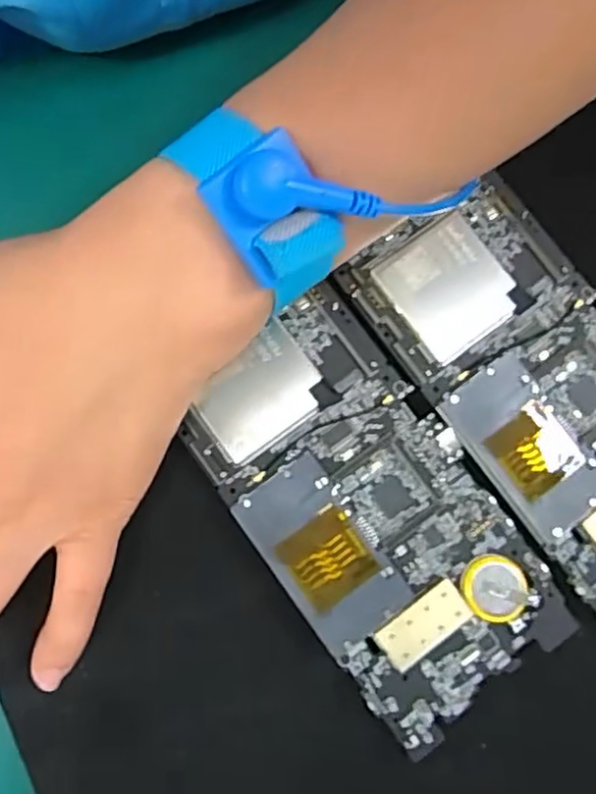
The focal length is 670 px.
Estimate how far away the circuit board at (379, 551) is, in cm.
21.8
